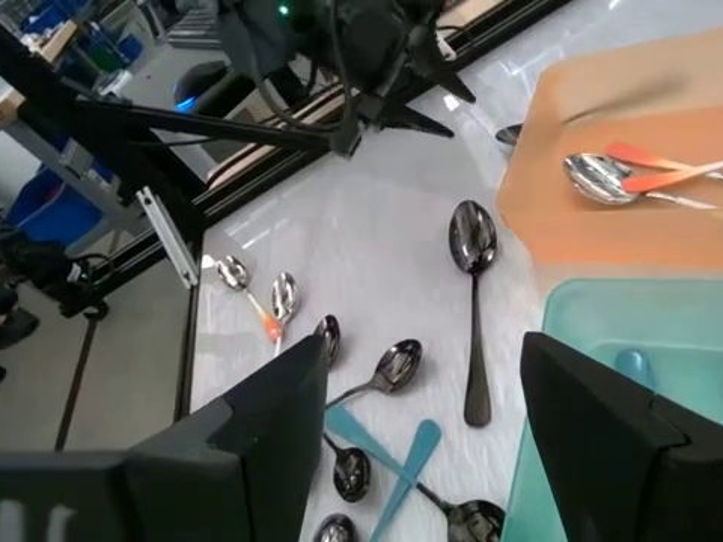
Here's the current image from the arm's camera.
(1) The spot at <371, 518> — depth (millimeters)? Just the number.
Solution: 346
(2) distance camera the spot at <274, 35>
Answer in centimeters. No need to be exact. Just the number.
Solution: 39
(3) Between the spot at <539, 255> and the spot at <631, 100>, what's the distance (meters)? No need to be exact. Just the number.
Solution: 0.17
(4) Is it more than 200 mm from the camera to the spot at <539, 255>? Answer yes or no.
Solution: yes
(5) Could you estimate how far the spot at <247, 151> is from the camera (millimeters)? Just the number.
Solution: 802
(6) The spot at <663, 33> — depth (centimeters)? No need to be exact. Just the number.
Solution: 49
